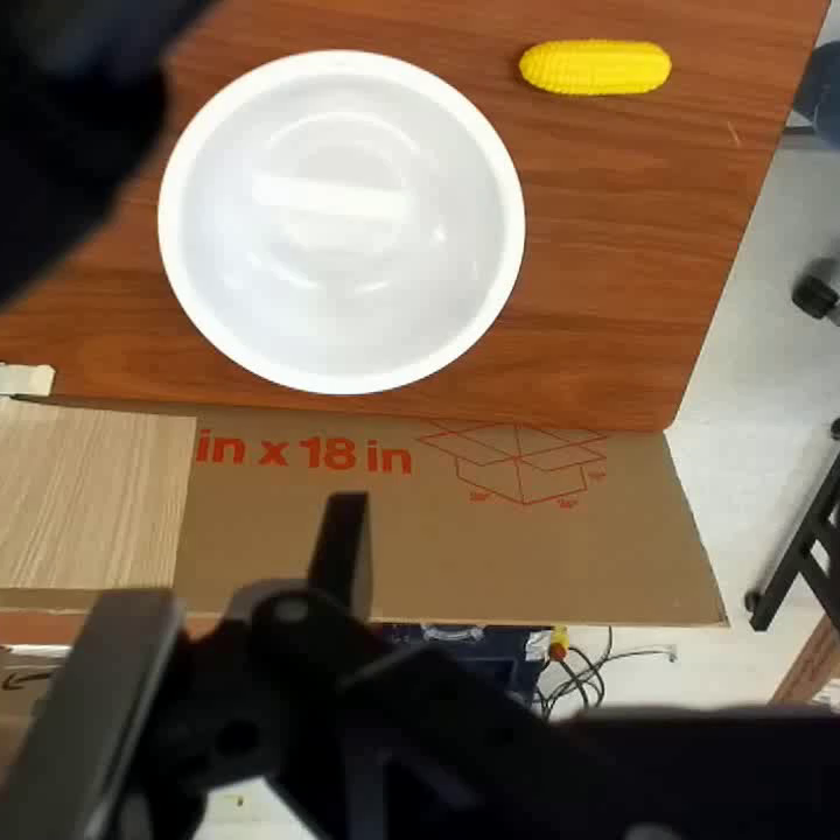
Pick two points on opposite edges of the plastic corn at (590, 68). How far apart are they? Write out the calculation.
Physical size ≈ 9.2 cm
Edges: (517, 68), (672, 68)
Size in the image = 672 - 517 = 155 px
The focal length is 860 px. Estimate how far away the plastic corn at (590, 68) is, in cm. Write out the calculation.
Depth = focal length · physical size / size in the image = 860 · 9.2 / 155 = 51.0 cm
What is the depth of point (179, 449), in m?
0.60
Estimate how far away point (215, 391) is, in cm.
62.1
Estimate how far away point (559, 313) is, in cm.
61.4
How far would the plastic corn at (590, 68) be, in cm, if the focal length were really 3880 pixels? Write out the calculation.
Depth = focal length · physical size / size in the image = 3880 · 9.2 / 155 = 230.3 cm
